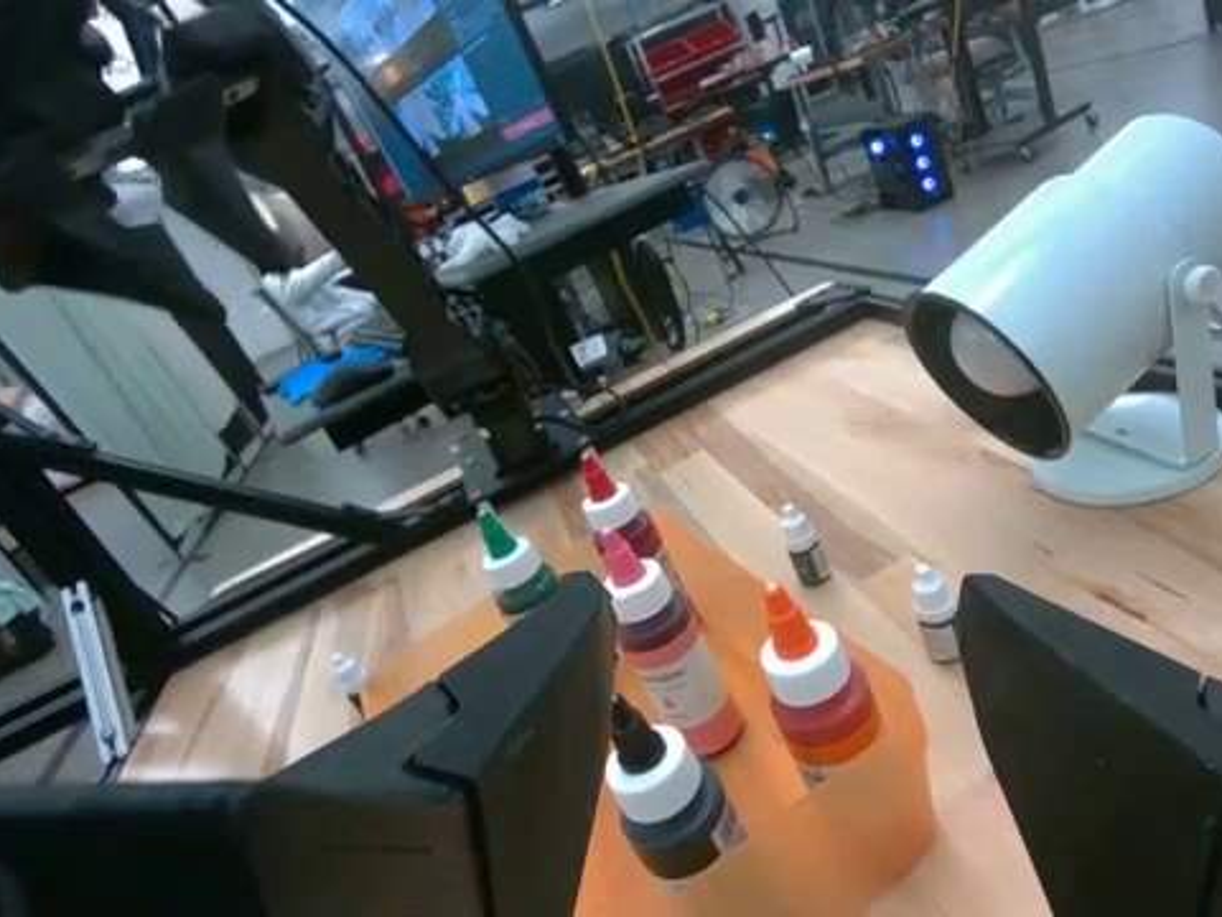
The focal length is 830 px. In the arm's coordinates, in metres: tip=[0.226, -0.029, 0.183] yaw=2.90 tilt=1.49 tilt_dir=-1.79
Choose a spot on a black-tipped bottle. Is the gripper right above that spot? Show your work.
Black-tipped bottle: pixel (683, 829)
Going straight down, the gripper lands: below the image
Offset right in the image ≈ -0.064 m
Offset up in the image ≈ 0.090 m
Image right, in the arm's axes = (cos(yaw), sin(yaw)) = (cos(2.90), sin(2.90)) = (-0.971, 0.239)
Image up, in the arm's axes = (-sin(yaw), cos(yaw)) = (-0.239, -0.971)
Move = offset right × image right + offset up × image up = -0.064 × (-0.971, 0.239) + 0.090 × (-0.239, -0.971) = (0.041, -0.103) m
Goal = tip + move = (0.226, -0.029) + (0.041, -0.103) = (0.267, -0.132) m
Distance to move = √(0.041² + (-0.103)²) = 0.111 m
Lined up (within 0.02 m)? 0.111 ≥ 0.02, so no
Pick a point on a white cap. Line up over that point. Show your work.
White cap: pixel (653, 790)
Going straight down, the gripper lands: below the image
Offset right in the image ≈ -0.069 m
Offset up in the image ≈ 0.093 m
Image right, in the arm's axes = (cos(yaw), sin(yaw)) = (cos(2.90), sin(2.90)) = (-0.971, 0.239)
Image up, in the arm's axes = (-sin(yaw), cos(yaw)) = (-0.239, -0.971)
Move = offset right × image right + offset up × image up = -0.069 × (-0.971, 0.239) + 0.093 × (-0.239, -0.971) = (0.045, -0.107) m
Goal = tip + move = (0.226, -0.029) + (0.045, -0.107) = (0.271, -0.136) m
Distance to move = √(0.045² + (-0.107)²) = 0.116 m
Lined up before moving (within 0.02 m)? 0.116 ≥ 0.02, so no
